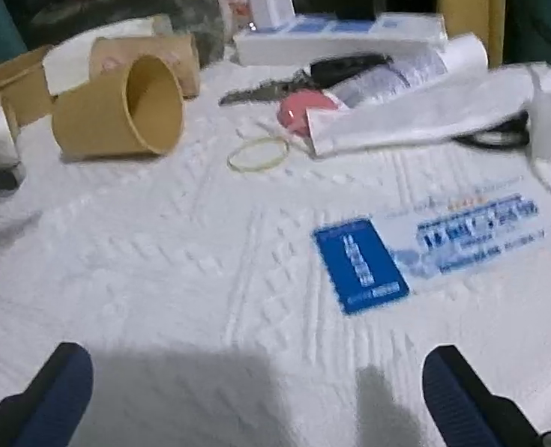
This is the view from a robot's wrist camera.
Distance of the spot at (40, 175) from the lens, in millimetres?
326 mm
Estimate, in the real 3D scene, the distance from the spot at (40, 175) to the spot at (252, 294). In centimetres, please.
22.8 cm
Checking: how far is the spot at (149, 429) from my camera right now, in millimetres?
150 mm
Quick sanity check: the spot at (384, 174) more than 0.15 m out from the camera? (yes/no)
yes
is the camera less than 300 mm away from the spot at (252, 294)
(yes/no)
yes
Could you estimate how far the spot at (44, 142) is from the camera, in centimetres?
37.9 cm
